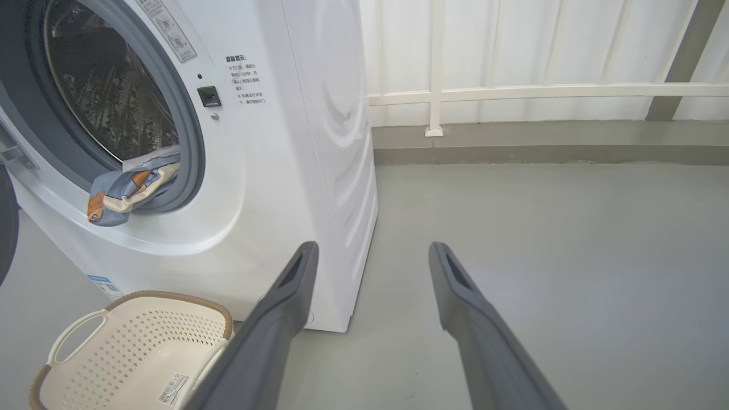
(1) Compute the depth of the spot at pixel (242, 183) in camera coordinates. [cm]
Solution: 36.0 centimetres
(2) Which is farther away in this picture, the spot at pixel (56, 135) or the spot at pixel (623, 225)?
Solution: The spot at pixel (623, 225)
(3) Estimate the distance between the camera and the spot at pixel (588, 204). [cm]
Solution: 77.4 centimetres
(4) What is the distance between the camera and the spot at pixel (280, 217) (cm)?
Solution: 38.2 centimetres
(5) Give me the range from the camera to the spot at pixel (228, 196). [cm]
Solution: 39.5 centimetres
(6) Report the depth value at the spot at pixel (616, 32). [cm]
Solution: 86.7 centimetres
